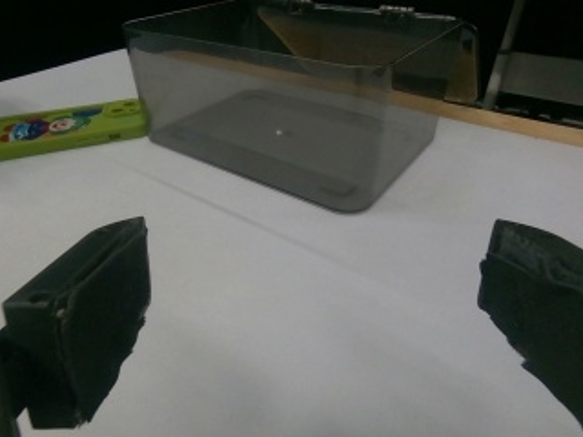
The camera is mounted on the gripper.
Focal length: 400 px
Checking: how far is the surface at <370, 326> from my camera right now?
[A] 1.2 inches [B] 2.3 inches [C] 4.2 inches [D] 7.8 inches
D
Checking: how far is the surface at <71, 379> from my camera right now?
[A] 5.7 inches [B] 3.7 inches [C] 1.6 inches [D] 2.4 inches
D
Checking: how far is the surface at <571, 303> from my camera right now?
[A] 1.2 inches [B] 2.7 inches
B
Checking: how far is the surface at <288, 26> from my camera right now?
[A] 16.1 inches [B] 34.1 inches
A
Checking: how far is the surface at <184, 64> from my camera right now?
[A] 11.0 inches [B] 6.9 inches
A
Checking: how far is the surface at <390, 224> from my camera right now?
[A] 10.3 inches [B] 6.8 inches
A
